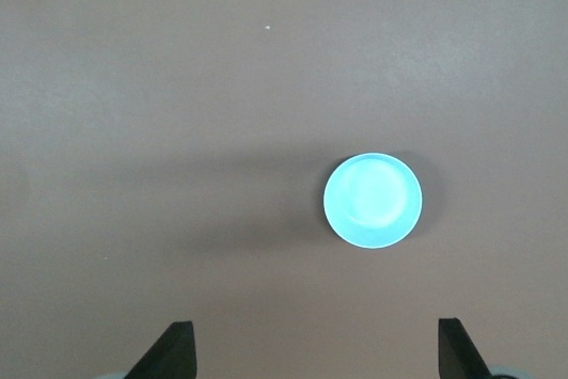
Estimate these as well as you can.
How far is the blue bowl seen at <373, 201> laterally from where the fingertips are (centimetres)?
5.3 cm to the right.
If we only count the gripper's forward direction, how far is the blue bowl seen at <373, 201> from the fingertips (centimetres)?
38.6 cm.
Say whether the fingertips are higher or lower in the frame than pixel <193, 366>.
Higher.
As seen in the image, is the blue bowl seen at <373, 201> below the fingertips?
No.
